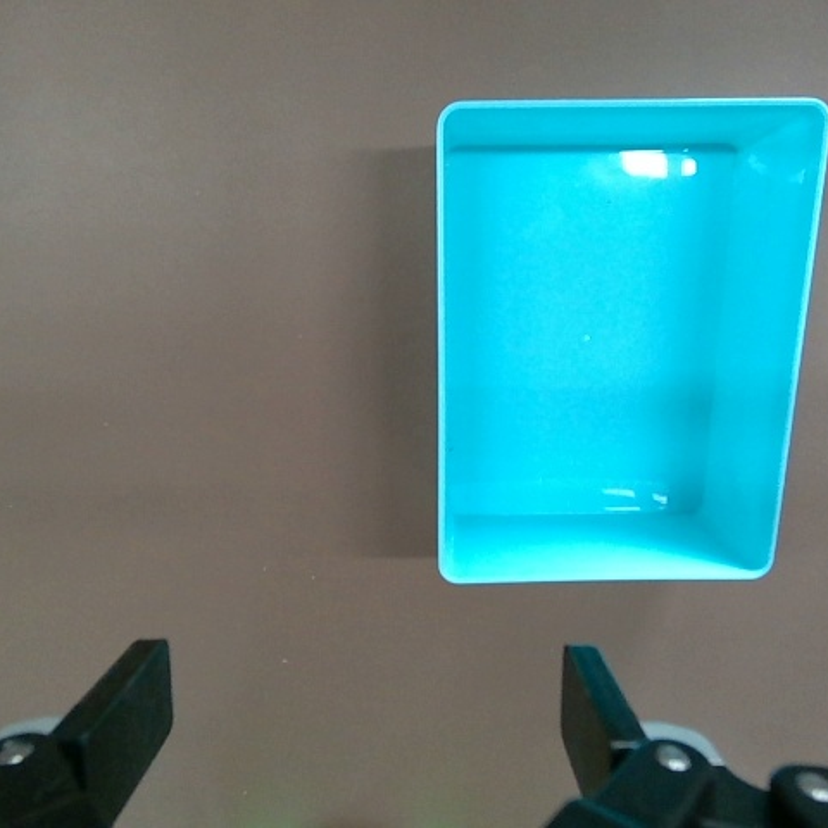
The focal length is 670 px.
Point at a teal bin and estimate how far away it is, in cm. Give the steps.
Position in the image: (628, 240)
Edges: (441, 341), (802, 339)
Size in pixels = √((802 − 441)² + (341 − 339)²) = 361 px
Actual size ≈ 25.6 cm
Depth = focal length × actual size ÷ size in pixels = 670 × 25.6 ÷ 361 = 47.5 cm
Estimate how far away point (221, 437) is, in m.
0.560
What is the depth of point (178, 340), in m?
0.539
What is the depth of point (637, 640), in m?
0.608
